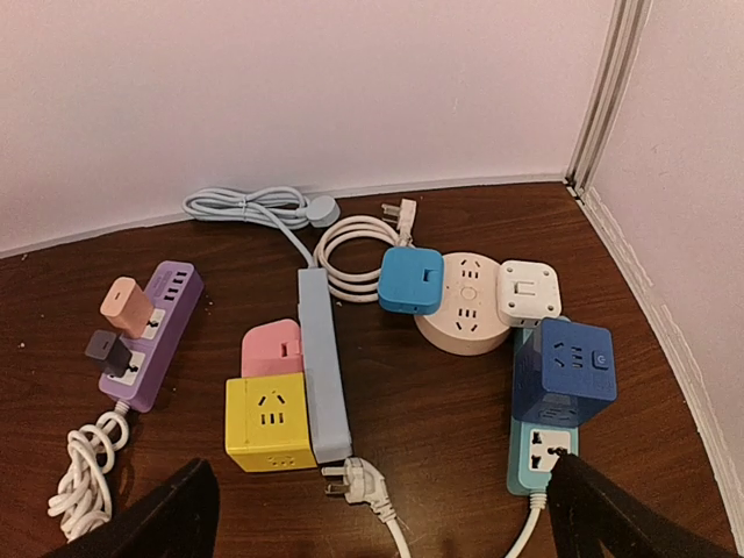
Seen from the camera, would moving leftward make the gripper's sideways miss of the yellow cube socket worse? Answer: no
Would you agree or disagree with calling it a mistake to say the pink adapter is left of the gripper from the camera's view? Answer: disagree
If the photo were a map with north at the top, would the yellow cube socket be north of the pink adapter? Answer: no
